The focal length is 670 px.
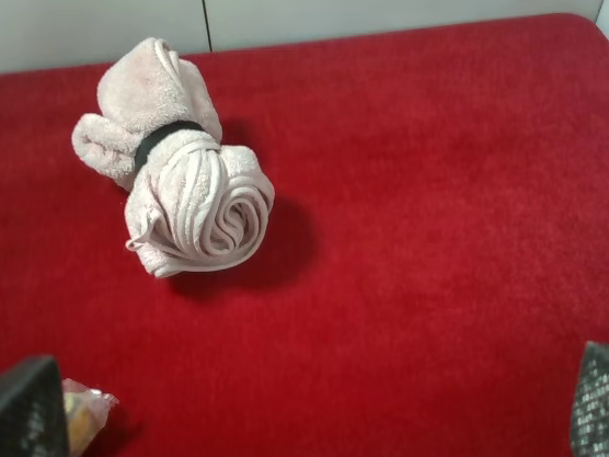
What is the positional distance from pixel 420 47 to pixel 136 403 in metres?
0.438

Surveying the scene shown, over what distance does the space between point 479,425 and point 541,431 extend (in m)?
0.036

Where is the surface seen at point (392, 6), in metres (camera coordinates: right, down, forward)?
(0.088, -0.223, 0.674)

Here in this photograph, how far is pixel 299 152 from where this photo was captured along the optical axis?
565 mm

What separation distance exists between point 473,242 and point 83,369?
28.8cm

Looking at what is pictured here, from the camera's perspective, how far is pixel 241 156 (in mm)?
454

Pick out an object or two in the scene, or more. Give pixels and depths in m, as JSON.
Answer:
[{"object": "rolled pink towel", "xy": [183, 176], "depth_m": 0.428}, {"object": "snack packet", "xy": [83, 419], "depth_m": 0.381}]

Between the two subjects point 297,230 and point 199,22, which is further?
point 199,22

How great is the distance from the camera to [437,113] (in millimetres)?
599

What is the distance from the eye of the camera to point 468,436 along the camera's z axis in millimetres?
402

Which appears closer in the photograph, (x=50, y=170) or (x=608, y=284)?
(x=608, y=284)

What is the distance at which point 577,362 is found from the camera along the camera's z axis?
17.10 inches

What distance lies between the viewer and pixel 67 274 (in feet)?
1.589

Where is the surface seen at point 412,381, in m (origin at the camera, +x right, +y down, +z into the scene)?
(0.068, 0.097, 0.426)

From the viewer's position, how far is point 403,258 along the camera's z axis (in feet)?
1.610

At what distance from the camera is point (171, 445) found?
15.76 inches

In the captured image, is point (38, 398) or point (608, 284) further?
point (608, 284)

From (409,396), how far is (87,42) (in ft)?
1.495
